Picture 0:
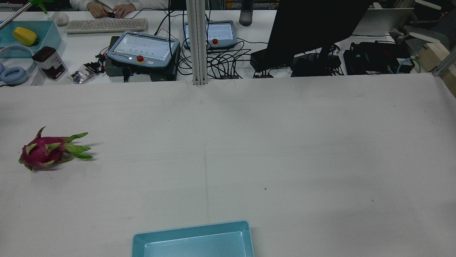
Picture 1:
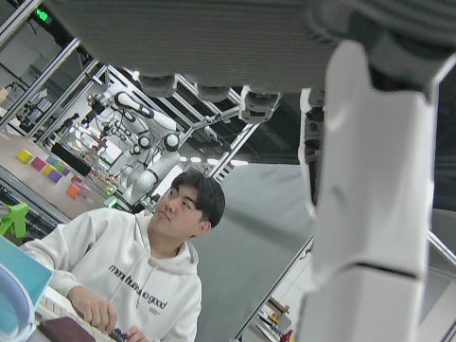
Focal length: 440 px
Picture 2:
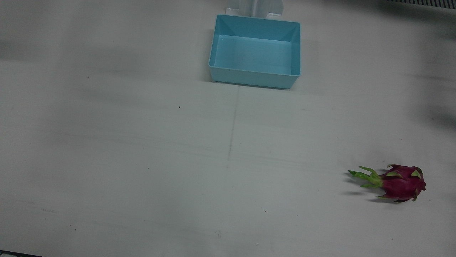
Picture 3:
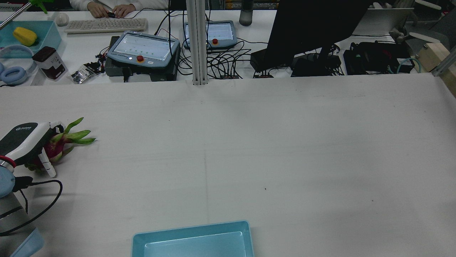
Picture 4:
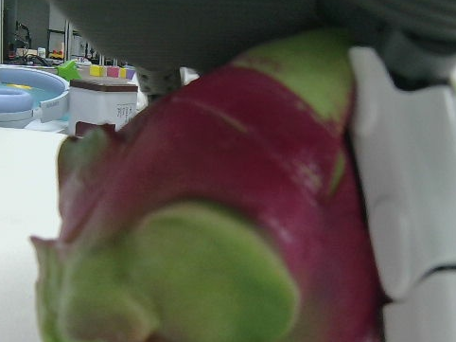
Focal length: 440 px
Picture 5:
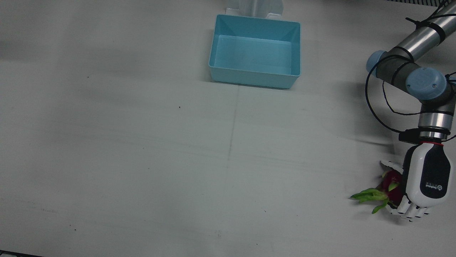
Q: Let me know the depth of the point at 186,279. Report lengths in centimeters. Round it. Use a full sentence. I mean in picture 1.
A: The point at 186,279 is at a depth of 144 centimeters.
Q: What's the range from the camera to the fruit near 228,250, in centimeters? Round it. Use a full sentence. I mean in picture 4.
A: From where the picture was taken, the fruit near 228,250 is about 7 centimeters away.
